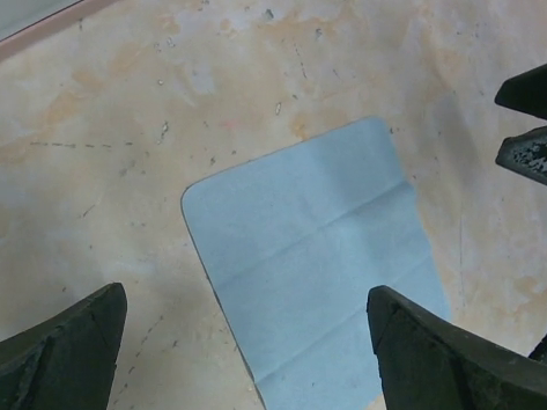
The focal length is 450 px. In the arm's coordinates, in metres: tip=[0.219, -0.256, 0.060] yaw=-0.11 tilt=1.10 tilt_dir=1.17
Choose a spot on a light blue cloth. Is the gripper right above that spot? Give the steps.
Light blue cloth: at (309, 226)
Going straight down, the gripper lands at: (194, 300)
Error right in the picture ≈ 0.060 m
Error up in the picture ≈ 0.036 m
Picture right, in the arm's axes = (cos(yaw), sin(yaw)) = (cos(-0.11), sin(-0.11)) = (0.994, -0.110)
Picture up, in the arm's axes = (-sin(yaw), cos(yaw)) = (0.110, 0.994)
Move = error right × picture right + error up × picture up = 0.060 × (0.994, -0.110) + 0.036 × (0.110, 0.994) = (0.064, 0.029) m
Target = tip + move = (0.219, -0.256) + (0.064, 0.029) = (0.283, -0.227) m
Length of the move = √(0.064² + 0.029²) = 0.070 m
Lined up (within 0.02 m)? 0.070 ≥ 0.02, so no
